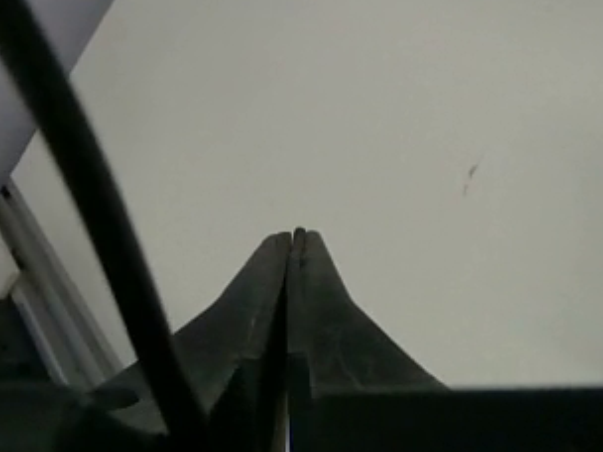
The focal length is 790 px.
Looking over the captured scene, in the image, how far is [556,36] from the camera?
31.0 cm

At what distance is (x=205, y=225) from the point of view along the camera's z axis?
0.441 metres

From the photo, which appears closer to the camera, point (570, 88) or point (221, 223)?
point (570, 88)

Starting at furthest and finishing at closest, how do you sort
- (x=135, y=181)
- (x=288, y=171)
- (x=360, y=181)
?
(x=135, y=181) > (x=288, y=171) > (x=360, y=181)

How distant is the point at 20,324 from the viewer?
55.3 centimetres

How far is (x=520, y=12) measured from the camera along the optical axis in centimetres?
32.8

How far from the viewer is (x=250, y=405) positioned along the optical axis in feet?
0.245

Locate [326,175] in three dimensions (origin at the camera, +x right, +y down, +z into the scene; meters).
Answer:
(0.012, -0.025, 0.382)

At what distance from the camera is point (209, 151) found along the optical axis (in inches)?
18.27

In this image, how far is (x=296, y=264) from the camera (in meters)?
0.126

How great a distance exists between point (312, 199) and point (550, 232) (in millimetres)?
131

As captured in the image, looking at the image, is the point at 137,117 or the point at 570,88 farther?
the point at 137,117

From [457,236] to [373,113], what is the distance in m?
0.087

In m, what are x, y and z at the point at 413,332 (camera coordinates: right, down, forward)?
(0.044, 0.041, 0.314)

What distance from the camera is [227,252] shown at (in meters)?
0.417

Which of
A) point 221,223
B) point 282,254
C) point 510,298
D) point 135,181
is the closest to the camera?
point 282,254

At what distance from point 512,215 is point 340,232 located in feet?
0.295

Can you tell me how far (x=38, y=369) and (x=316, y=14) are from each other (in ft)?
0.921

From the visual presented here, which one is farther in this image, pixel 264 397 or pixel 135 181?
pixel 135 181

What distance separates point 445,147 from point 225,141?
162mm

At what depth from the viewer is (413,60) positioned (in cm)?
36.6

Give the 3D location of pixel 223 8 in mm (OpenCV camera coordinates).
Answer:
(-52, -144, 512)

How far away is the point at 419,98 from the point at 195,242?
0.517 feet
